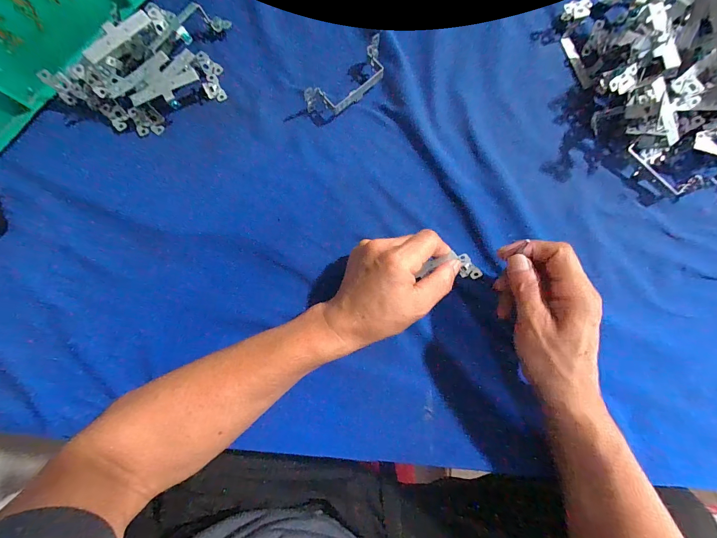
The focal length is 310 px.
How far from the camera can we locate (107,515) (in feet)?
0.712

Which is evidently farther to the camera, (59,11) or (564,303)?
(59,11)

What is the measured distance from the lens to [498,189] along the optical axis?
339 millimetres

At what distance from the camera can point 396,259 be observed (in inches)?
9.66

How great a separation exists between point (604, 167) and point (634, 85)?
0.078 m

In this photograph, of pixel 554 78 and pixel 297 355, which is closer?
pixel 297 355

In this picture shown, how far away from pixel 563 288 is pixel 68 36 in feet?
1.780

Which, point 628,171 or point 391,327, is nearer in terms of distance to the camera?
point 391,327

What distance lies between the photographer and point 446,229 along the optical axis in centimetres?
33.7

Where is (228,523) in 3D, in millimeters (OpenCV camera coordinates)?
(-137, 269, 324)

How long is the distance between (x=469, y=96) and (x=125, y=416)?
45.3 cm

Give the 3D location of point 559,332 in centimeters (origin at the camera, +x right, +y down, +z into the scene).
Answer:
(15.5, 4.9, 23.7)

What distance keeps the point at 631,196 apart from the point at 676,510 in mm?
338

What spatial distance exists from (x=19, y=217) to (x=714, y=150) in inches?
28.89

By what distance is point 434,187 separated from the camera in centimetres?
33.8

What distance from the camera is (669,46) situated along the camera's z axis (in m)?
0.298

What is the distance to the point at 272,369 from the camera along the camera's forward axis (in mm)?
261

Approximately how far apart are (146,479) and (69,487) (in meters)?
0.046

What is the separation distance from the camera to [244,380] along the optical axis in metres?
0.257

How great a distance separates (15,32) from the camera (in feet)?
0.952

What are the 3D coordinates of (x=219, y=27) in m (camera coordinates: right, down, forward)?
(-0.161, -0.278, 0.353)
